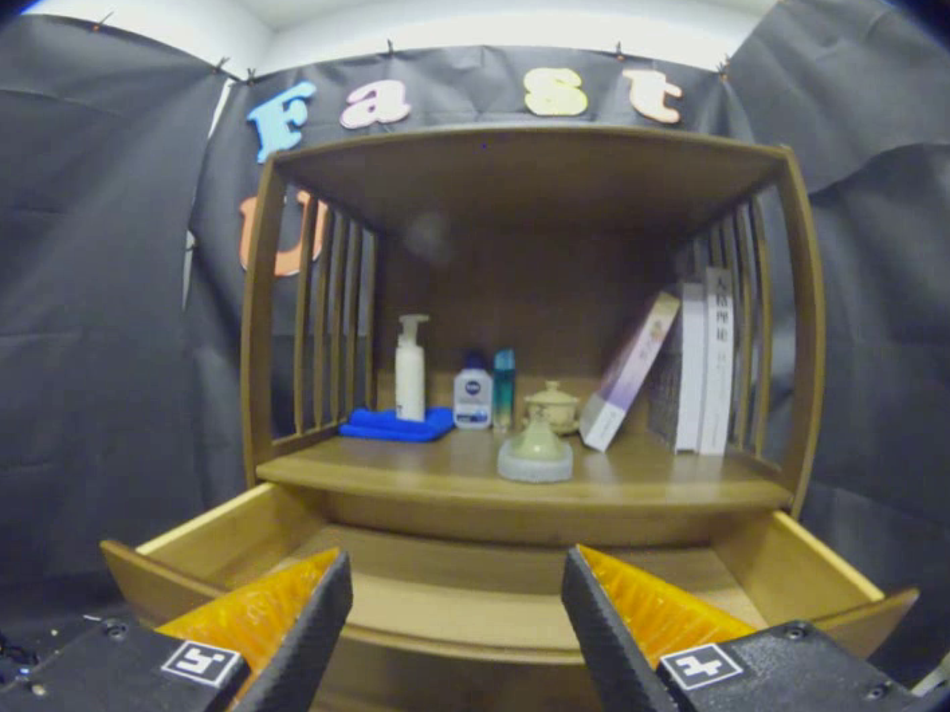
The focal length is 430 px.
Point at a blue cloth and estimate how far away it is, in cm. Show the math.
Location: (371, 424)
Edge pixels: (340, 426), (454, 424)
Apparent size = √((454 - 340)² + (426 - 424)²) = 114 px
Real size ≈ 16.6 cm
Depth = focal length · real size / apparent size = 430 · 16.6 / 114 = 62.6 cm
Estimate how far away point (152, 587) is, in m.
0.187
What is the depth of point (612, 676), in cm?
7.7
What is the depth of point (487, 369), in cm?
70.2
